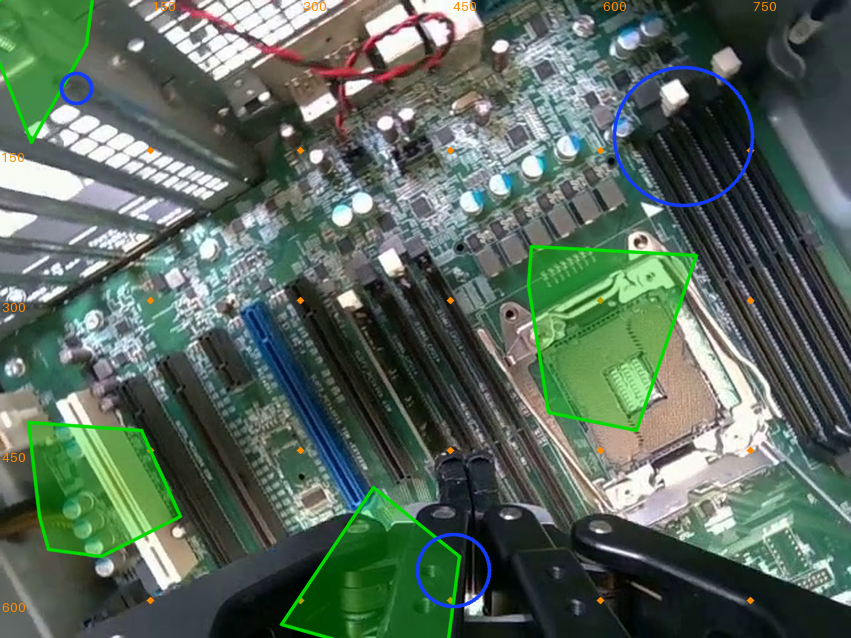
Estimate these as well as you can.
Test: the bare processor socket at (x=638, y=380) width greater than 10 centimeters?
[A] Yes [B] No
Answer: B
